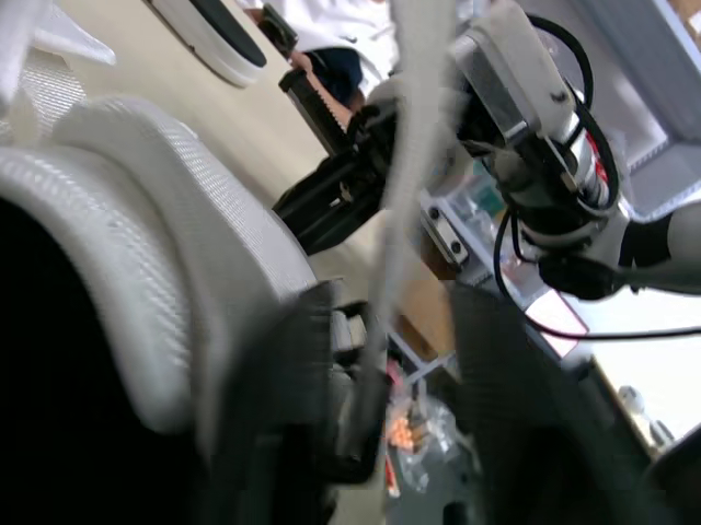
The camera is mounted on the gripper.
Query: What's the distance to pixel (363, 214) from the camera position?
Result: About 19.2 cm.
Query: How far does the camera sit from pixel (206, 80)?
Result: Close to 31.7 cm.
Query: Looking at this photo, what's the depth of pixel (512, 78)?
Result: Somewhere near 14.7 cm.
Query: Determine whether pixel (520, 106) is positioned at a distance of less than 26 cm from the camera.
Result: yes
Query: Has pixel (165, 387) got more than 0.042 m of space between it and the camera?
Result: yes
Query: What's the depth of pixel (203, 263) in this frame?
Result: Roughly 7.2 cm from the viewpoint.
